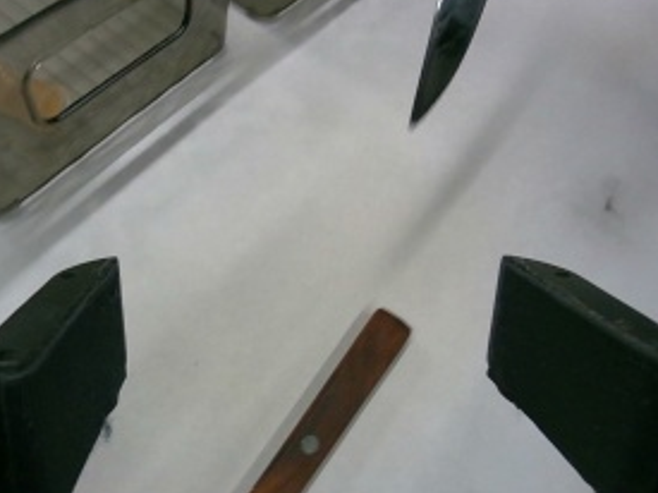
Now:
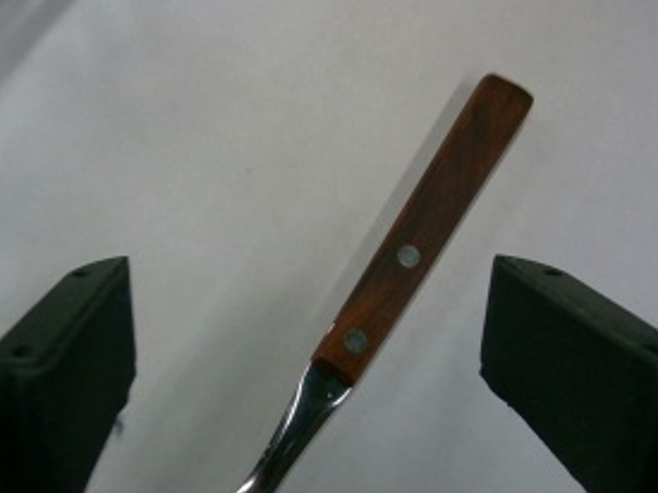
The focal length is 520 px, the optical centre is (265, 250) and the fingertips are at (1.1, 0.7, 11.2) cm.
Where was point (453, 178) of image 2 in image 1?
[348, 385]
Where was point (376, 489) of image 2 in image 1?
out of view
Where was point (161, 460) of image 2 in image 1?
out of view
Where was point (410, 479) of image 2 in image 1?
out of view
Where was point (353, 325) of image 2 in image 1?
out of view
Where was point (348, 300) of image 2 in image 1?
[262, 475]
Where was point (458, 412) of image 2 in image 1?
out of view
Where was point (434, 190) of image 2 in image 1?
[333, 393]
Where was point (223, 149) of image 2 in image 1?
[179, 344]
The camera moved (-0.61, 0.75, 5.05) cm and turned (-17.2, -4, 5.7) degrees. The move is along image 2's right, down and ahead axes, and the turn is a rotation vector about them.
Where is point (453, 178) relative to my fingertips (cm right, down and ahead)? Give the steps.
Same point in image 1: (348, 385)
Lens distortion: small
With the camera's turn undone = (348, 385) rotated by (17.2, 4, -5.7) degrees = (388, 216)
Disparity in x = 388 − 453 = -65 px
Pixels from centre = 388 − 265 = 123 px
Depth = (focal length × move right − pixels from centre × move ahead) / disparity = (520 × (-0.61) − 123 × 5.05) / (-65) = (-317.2 − 621.15) / (-65) = -938.35 / (-65) = 14.4 cm
Right of the camera = (x − centre x) × depth / focal length = (453 − 265) × 14.4 / 520 = 5.2 cm
Down from the camera = (y − centre y) × depth / focal length = (178 − 250) × 14.4 / 520 = -2.0 cm
Offset = (right, down, depth) − fingertips = (5.2, -2.0, 14.4) − (1.1, 0.7, 11.2) = (4.1, -2.7, 3.2) cm
Between the fingers? no
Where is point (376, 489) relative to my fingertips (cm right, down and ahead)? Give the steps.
Same point in image 1: out of view, so can't triangulate
Depth by eye ≈ 13.7 cm
Right of the camera = (x − centre x) × depth / focal length = (376 − 265) × 13.7 / 520 = 2.9 cm
Down from the camera = (y − centre y) × depth / focal length = (489 − 250) × 13.7 / 520 = 6.3 cm
Offset = (right, down, depth) − fingertips = (2.9, 6.3, 13.7) − (1.1, 0.7, 11.2) = (1.8, 5.6, 2.5) cm
Between the fingers? no
